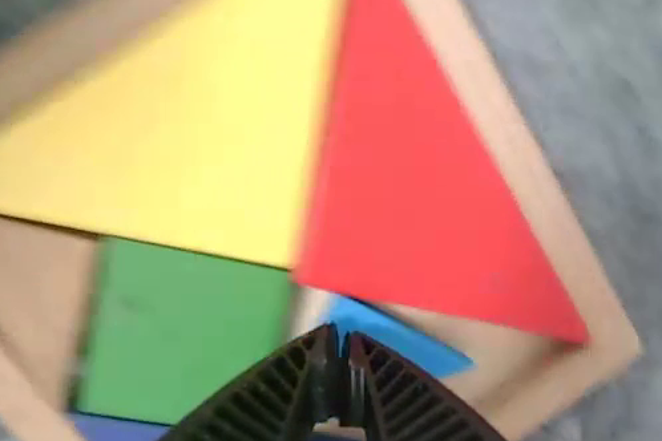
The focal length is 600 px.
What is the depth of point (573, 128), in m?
0.14
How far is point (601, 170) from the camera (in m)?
0.14
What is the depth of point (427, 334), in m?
0.14
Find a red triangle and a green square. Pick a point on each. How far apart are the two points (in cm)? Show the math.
Red triangle: at (412, 211), depth ≈ 12.6 cm
Green square: at (180, 332), depth ≈ 12.0 cm
Difference across the image ≈ 5.3 cm
Depth difference = 12.6 - 12.0 = 0.6 cm
Total distance = sqrt(difference across the image^2 + depth difference^2) = sqrt(5.3^2 + 0.6^2) = 5.3 cm
